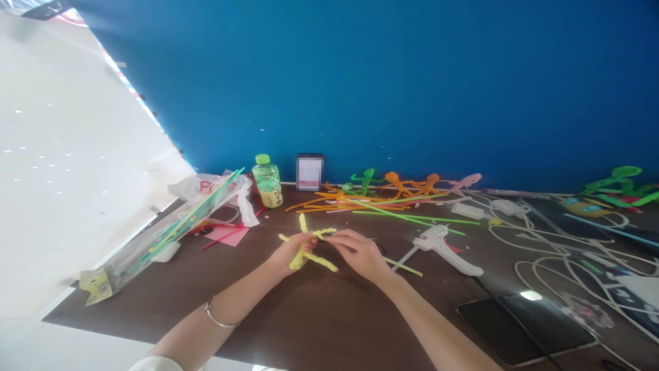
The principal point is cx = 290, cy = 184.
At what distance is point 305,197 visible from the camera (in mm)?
521

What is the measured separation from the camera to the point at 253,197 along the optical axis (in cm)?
51.3

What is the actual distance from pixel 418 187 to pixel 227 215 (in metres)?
0.582

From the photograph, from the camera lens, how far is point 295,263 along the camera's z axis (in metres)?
0.298

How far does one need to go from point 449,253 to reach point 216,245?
1.642ft

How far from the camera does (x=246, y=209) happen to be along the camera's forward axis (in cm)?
39.2

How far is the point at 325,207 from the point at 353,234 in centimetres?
16.9

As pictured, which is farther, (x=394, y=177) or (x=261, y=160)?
(x=394, y=177)

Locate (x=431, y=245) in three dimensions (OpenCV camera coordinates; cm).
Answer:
(29.9, 17.1, 34.7)

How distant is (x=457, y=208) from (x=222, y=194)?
62.4 cm

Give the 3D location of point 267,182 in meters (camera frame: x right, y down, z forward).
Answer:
(-0.054, -0.008, 0.391)

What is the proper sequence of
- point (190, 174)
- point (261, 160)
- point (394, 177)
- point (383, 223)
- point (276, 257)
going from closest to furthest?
point (276, 257), point (261, 160), point (383, 223), point (394, 177), point (190, 174)

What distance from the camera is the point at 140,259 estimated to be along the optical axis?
34.5 cm

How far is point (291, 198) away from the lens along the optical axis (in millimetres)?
515

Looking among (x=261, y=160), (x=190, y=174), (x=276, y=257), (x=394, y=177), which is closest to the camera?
(x=276, y=257)

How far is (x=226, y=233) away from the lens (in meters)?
0.410

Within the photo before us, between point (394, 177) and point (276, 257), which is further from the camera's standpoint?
point (394, 177)

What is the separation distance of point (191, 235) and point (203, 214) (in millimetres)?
83

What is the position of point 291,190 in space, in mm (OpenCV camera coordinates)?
(4, 25, 550)

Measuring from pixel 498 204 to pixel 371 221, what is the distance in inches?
14.70

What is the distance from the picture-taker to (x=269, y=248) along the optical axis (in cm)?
37.4

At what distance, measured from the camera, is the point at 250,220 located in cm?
39.3

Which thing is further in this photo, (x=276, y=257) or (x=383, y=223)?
(x=383, y=223)
